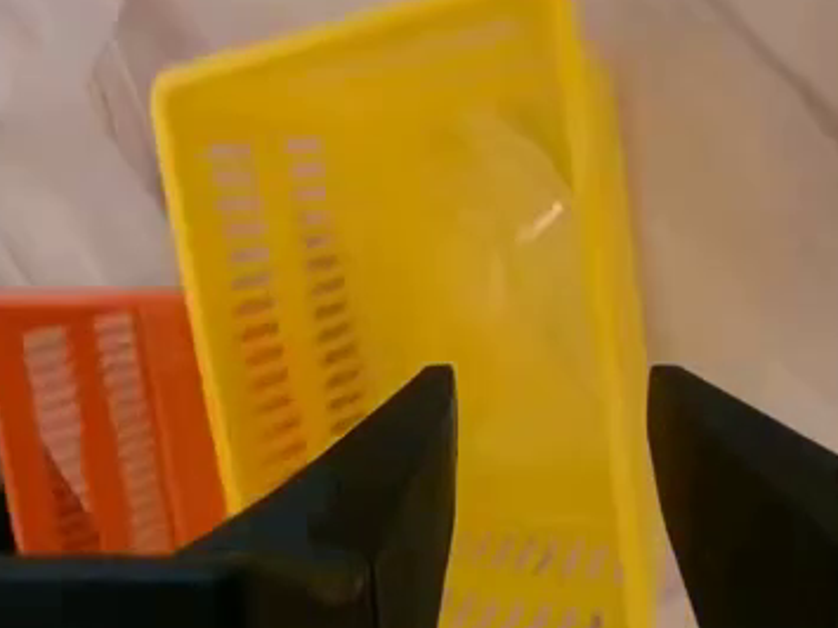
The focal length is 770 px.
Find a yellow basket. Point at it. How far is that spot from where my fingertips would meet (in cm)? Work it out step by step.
Where the fingertips would meet: at (563, 393), depth: about 10.9 cm
Yellow basket: at (404, 234), depth: about 22.6 cm
Forward = object depth - fingertip depth = 22.6 - 10.9 = 11.7 cm
Right of the fingertips: about -3.5 cm
Down from the fingertips: about -2.7 cm
Total distance = sqrt(forward^2 + right^2 + down^2) = sqrt(11.7^2 + (-3.5)^2 + (-2.7)^2) = 12.5 cm
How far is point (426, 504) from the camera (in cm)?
7.6
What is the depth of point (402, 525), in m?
0.067
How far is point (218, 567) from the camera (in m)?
0.035
